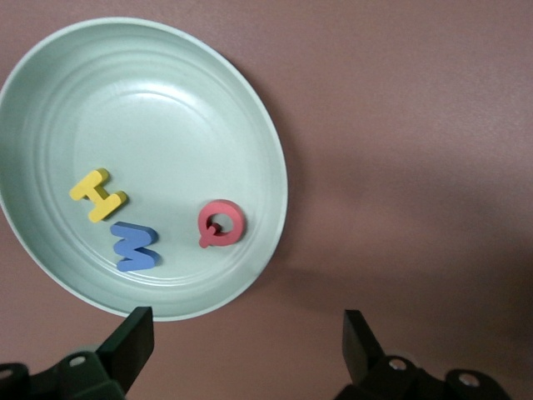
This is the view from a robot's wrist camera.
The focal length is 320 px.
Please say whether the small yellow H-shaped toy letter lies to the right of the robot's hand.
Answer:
no
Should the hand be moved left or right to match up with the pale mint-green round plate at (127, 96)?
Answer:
left
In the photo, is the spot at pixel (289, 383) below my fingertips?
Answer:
yes
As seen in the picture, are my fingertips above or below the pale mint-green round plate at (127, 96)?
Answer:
below
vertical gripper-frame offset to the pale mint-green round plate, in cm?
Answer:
up 12.9
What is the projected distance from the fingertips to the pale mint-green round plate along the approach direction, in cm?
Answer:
6.2
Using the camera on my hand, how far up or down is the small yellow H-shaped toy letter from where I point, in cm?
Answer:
up 6.7
